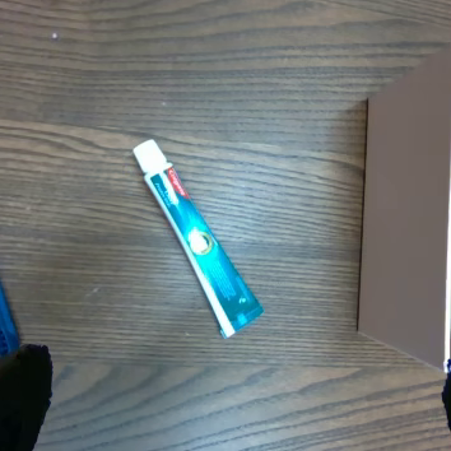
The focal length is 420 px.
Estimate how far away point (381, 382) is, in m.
0.319
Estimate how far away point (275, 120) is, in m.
0.312
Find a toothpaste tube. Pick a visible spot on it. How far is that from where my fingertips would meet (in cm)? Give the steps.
Where the fingertips would meet: pixel (241, 369), depth ≈ 9.5 cm
Toothpaste tube: pixel (235, 305), depth ≈ 28.9 cm
Forward = object depth - fingertip depth = 28.9 - 9.5 = 19.4 cm
Right of the fingertips ≈ -0.7 cm
Down from the fingertips ≈ 2.3 cm
Total distance = √(forward² + right² + down²) = √(19.4² + (-0.7)² + 2.3²) = 19.5 cm
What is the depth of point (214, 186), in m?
0.299
